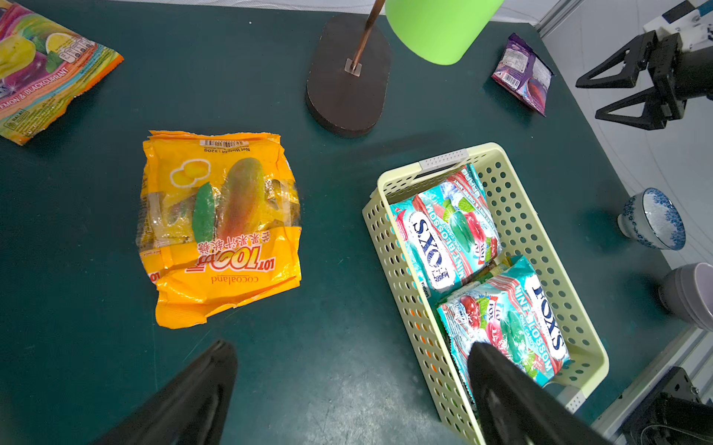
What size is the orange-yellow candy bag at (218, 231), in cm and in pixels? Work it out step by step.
True size ≈ 16.2 cm
Endpoints: (218, 136), (218, 312)
Apparent size = 312 - 136 = 176 px
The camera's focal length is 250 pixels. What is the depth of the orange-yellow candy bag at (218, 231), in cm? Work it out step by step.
Depth = focal length * true size / apparent size = 250 * 16.2 / 176 = 23.0 cm
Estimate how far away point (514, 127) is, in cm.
49.6
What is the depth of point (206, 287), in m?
0.23
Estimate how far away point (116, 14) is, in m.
0.32
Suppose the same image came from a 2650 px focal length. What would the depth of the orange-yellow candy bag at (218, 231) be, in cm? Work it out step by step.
Depth = focal length * true size / apparent size = 2650 * 16.2 / 176 = 243.9 cm
